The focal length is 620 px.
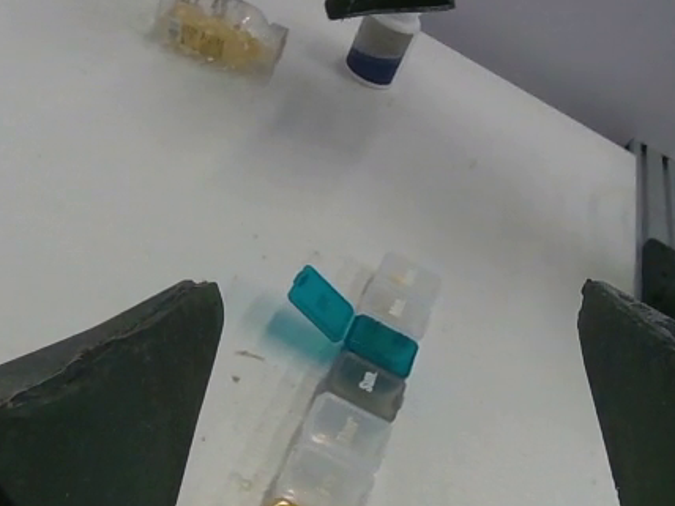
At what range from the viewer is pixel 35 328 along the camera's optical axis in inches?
11.95

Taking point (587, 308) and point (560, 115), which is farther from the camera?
point (560, 115)

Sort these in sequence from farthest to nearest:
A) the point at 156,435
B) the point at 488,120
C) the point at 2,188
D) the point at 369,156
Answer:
the point at 488,120
the point at 369,156
the point at 2,188
the point at 156,435

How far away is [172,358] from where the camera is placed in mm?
127

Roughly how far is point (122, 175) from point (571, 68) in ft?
1.754

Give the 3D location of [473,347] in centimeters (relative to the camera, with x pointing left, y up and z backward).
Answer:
(-8.7, -6.0, -39.0)

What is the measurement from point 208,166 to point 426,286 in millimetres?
164

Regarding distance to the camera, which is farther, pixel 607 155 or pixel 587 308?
pixel 607 155

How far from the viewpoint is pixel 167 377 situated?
125 mm

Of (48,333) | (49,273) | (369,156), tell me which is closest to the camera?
(48,333)

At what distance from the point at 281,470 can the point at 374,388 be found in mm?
59

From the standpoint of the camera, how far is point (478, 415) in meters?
0.356

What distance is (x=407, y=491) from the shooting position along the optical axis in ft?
1.020

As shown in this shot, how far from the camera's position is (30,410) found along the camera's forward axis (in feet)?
0.266

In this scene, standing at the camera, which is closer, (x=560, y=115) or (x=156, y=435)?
(x=156, y=435)

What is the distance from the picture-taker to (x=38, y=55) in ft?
1.418

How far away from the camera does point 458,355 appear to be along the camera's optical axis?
38.1 cm

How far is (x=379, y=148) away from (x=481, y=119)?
0.500ft

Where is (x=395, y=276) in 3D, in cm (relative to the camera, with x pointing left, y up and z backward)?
(-3.5, -1.4, -37.7)

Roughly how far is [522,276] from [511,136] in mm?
196

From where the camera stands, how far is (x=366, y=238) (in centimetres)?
42.4

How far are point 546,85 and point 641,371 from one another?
677mm

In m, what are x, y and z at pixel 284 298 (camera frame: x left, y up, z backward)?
(0.030, -0.026, -0.365)
